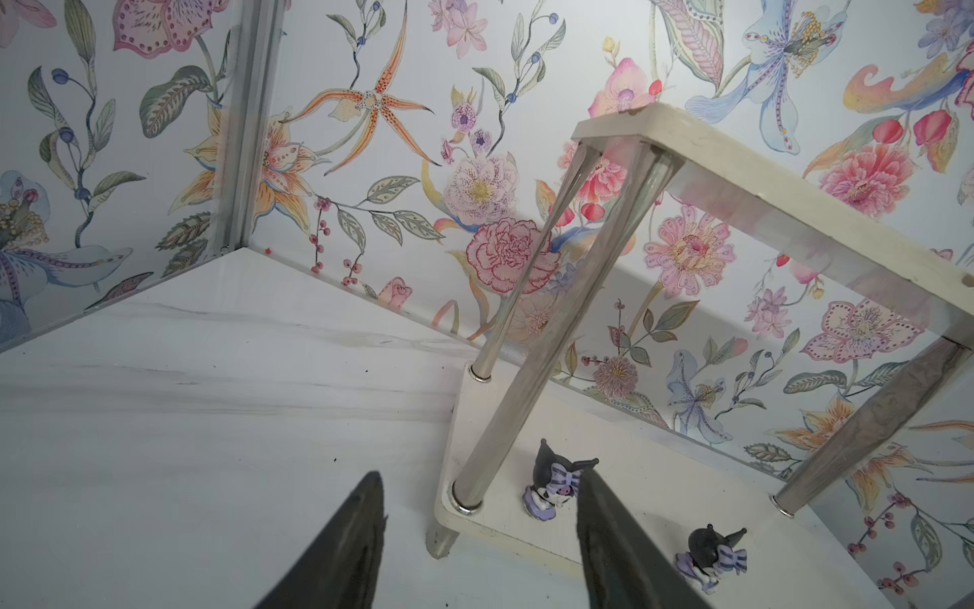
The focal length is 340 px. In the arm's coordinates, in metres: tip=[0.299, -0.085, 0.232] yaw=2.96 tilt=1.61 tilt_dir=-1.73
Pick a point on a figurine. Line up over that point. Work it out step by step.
Figurine: at (553, 489)
Where the gripper would land: below the image
Error right in the image ~ 0.117 m
Error up in the image ~ 0.120 m
Image right, in the arm's axes = (cos(yaw), sin(yaw)) = (cos(2.96), sin(2.96)) = (-0.984, 0.181)
Image up, in the arm's axes = (-sin(yaw), cos(yaw)) = (-0.181, -0.984)
Move = error right * image right + error up * image up = 0.117 * (-0.984, 0.181) + 0.120 * (-0.181, -0.984) = (-0.137, -0.097) m
New position = tip + move = (0.299, -0.085) + (-0.137, -0.097) = (0.162, -0.182) m
Length of the move = sqrt((-0.137)**2 + (-0.097)**2) = 0.168 m
Lined up already (within 0.02 m)? 0.168 >= 0.02, so no
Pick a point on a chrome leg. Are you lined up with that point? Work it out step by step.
Chrome leg: at (654, 163)
Where the gripper would land: below the image
Error right in the image ~ 0.051 m
Error up in the image ~ 0.118 m
Image right, in the arm's axes = (cos(yaw), sin(yaw)) = (cos(2.96), sin(2.96)) = (-0.984, 0.181)
Image up, in the arm's axes = (-sin(yaw), cos(yaw)) = (-0.181, -0.984)
Move = error right * image right + error up * image up = 0.051 * (-0.984, 0.181) + 0.118 * (-0.181, -0.984) = (-0.072, -0.107) m
New position = tip + move = (0.299, -0.085) + (-0.072, -0.107) = (0.227, -0.192) m
Length of the move = sqrt((-0.072)**2 + (-0.107)**2) = 0.129 m
Lined up (within 0.02 m)? 0.129 >= 0.02, so no
